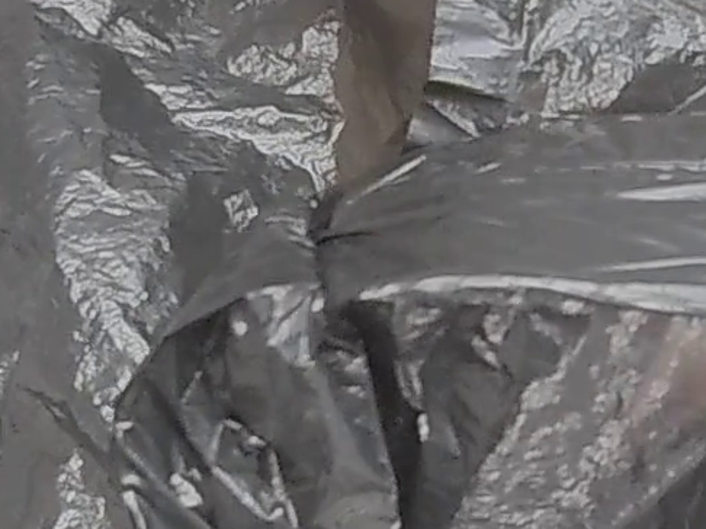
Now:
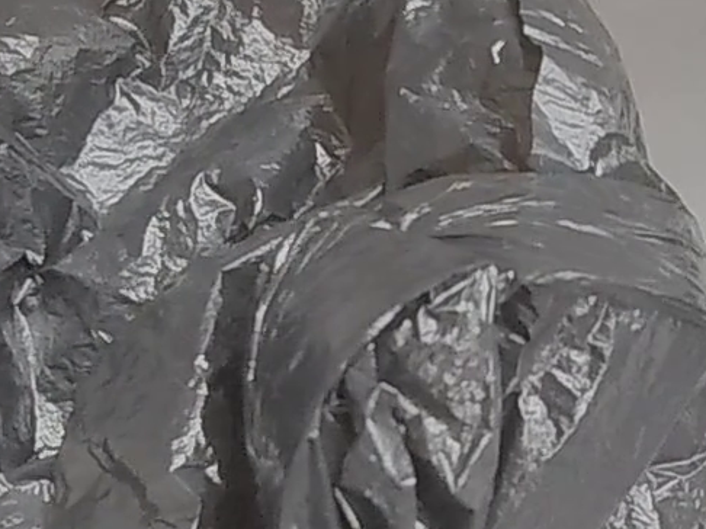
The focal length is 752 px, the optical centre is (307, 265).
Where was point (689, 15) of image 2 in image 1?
out of view
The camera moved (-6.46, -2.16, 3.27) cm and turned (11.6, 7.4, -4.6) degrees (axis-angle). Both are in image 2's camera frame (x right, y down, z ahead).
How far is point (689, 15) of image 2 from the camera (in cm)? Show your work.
Match in image 1: out of view, so can't triangulate
Depth ≈ 87.8 cm
